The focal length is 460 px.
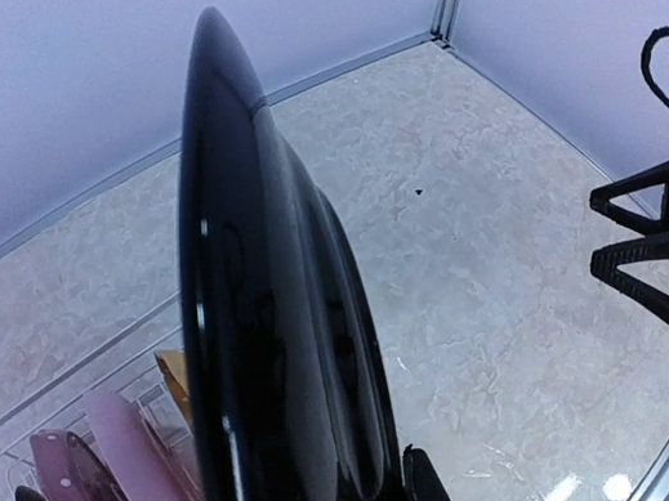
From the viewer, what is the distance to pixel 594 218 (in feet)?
1.85

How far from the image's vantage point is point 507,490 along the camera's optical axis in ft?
1.27

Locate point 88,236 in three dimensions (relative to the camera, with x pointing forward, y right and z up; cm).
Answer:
(53.2, -31.9, 1.7)

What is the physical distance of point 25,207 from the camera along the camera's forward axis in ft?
1.76

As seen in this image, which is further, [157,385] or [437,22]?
[437,22]

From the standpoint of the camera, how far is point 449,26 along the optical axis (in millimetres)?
799

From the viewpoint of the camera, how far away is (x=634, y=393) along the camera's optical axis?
43.2 centimetres

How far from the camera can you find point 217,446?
0.150 ft

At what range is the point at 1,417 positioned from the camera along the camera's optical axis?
1.328 ft

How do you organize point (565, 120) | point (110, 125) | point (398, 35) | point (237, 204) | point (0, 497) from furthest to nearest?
point (398, 35)
point (565, 120)
point (110, 125)
point (0, 497)
point (237, 204)

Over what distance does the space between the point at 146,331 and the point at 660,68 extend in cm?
75.5

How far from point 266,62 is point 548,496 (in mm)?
671

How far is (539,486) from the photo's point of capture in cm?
38.6

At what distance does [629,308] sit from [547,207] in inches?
6.95

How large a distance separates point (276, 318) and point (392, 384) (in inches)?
16.10

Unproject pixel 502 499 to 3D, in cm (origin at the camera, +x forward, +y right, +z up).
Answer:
(38.2, 16.2, -24.7)

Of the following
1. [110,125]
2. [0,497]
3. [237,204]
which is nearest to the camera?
[237,204]

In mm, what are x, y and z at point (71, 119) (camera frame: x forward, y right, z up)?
(498, -336, 164)

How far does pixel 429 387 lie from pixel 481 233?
0.21m

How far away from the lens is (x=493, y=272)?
0.52 meters

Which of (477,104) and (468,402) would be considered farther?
(477,104)

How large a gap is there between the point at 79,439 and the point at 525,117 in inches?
28.40

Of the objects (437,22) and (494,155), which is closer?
(494,155)
